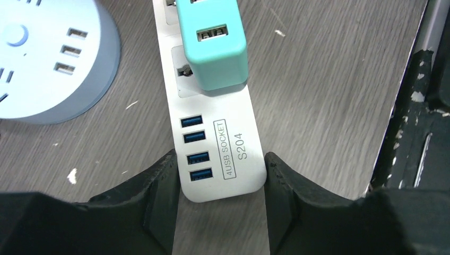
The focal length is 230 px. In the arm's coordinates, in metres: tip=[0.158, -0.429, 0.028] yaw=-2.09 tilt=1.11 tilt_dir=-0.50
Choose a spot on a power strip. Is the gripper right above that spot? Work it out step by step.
Power strip: pixel (214, 129)
Spot straight below the gripper: (221, 156)
Error right in the picture ≈ -0.002 m
Error up in the picture ≈ 0.012 m
Picture right, in the arm's axes = (cos(yaw), sin(yaw)) = (cos(-2.09), sin(-2.09)) = (-0.496, -0.868)
Picture up, in the arm's axes = (-sin(yaw), cos(yaw)) = (0.868, -0.496)
Move = error right · picture right + error up · picture up = -0.002 · (-0.496, -0.868) + 0.012 · (0.868, -0.496) = (0.011, -0.004) m
Target = tip + move = (0.158, -0.429) + (0.011, -0.004) = (0.169, -0.433) m
Distance to move = √(0.011² + (-0.004)²) = 0.012 m
Lined up (within 0.02 m)? 0.012 < 0.02, so yes
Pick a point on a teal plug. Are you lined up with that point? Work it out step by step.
Teal plug: pixel (213, 35)
Spot straight below the gripper: (221, 156)
Error right in the picture ≈ 0.000 m
Error up in the picture ≈ 0.043 m
Picture right, in the arm's axes = (cos(yaw), sin(yaw)) = (cos(-2.09), sin(-2.09)) = (-0.496, -0.868)
Picture up, in the arm's axes = (-sin(yaw), cos(yaw)) = (0.868, -0.496)
Move = error right · picture right + error up · picture up = 0.000 · (-0.496, -0.868) + 0.043 · (0.868, -0.496) = (0.037, -0.021) m
Target = tip + move = (0.158, -0.429) + (0.037, -0.021) = (0.195, -0.450) m
Distance to move = √(0.037² + (-0.021)²) = 0.043 m
Lined up (within 0.02 m)? 0.043 ≥ 0.02, so no
